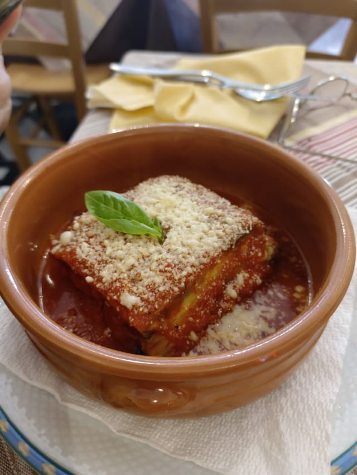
How much does the fork measure along its longest side (inches)? A rough figure will do. Say it as you would aloud.
seven inches

